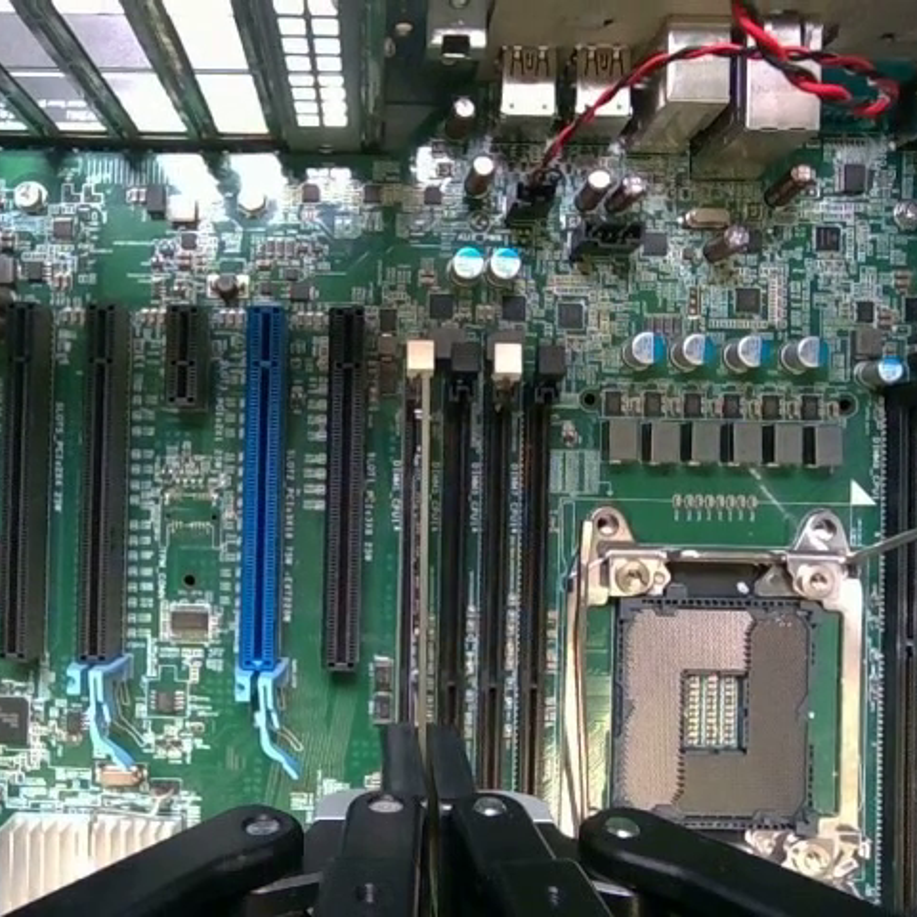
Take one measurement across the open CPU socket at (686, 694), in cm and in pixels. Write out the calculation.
Actual span ≈ 7.8 cm
Edges: (565, 692), (861, 697)
Span in pixels = √((861 - 565)² + (697 - 692)²) = 296 px
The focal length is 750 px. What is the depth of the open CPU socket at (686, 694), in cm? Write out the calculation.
Depth = focal length · actual span / span in pixels = 750 · 7.8 / 296 = 19.8 cm
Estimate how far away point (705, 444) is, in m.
0.191
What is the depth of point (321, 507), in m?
0.197
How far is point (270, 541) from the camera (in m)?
0.189
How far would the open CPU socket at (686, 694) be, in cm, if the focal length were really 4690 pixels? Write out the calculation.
Depth = focal length · actual span / span in pixels = 4690 · 7.8 / 296 = 123.6 cm
